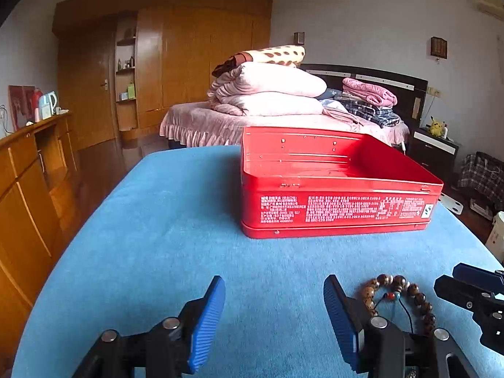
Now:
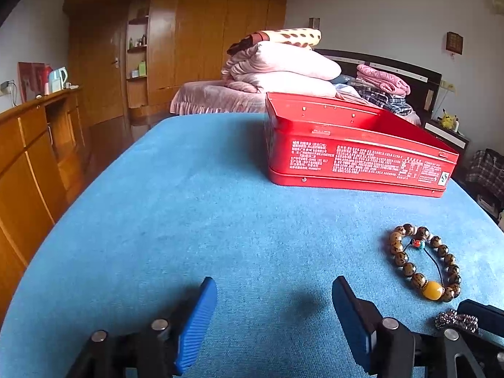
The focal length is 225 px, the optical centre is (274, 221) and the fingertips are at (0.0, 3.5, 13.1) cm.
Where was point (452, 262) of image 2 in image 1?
[428, 311]
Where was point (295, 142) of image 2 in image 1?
[264, 197]
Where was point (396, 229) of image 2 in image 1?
[369, 283]
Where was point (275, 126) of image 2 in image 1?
[241, 184]
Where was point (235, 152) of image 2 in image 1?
[211, 198]
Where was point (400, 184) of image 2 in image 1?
[379, 224]
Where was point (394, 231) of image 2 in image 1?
[367, 285]
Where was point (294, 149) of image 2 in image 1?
[263, 204]
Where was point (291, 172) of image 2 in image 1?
[263, 226]
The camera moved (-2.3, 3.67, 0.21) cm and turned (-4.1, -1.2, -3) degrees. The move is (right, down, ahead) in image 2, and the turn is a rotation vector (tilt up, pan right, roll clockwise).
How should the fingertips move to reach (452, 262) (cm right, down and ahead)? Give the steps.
In image 1: (428, 311)
Lens distortion: too large to triangulate
Depth ~ 14.4 cm
Right of the camera ~ 15.1 cm
Down from the camera ~ 3.5 cm
From the fingertips = (right, down, depth) - fingertips = (15.1, 3.5, 14.4) - (0.0, 3.5, 13.1) = (15.1, 0.0, 1.3) cm
If I closed now, would that point be between the fingertips? no
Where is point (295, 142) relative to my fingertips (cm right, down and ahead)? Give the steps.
In image 1: (264, 197)
Lens distortion: too large to triangulate
Depth ~ 19.4 cm
Right of the camera ~ 1.9 cm
Down from the camera ~ -7.2 cm
From the fingertips = (right, down, depth) - fingertips = (1.9, -7.2, 19.4) - (0.0, 3.5, 13.1) = (1.9, -10.7, 6.3) cm
If I closed now, would that point be between the fingertips? no
